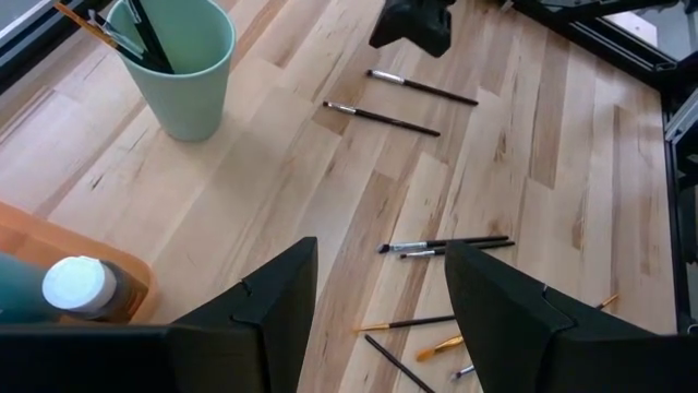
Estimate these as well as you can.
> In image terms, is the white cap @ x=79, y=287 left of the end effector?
Yep
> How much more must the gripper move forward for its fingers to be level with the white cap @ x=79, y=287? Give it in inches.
About 2 inches
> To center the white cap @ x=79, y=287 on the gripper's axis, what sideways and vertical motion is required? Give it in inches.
6 inches to the left, then 2 inches down
